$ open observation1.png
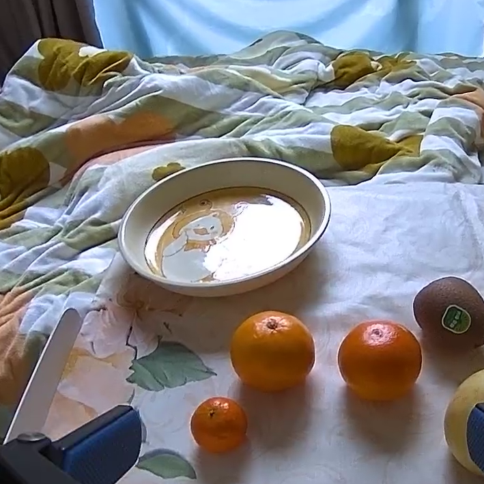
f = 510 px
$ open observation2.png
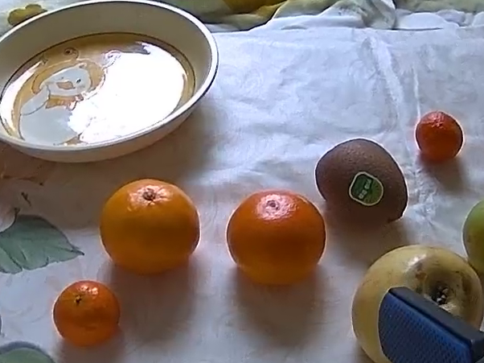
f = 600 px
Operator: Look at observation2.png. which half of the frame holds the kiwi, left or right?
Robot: right
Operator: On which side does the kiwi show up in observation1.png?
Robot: right
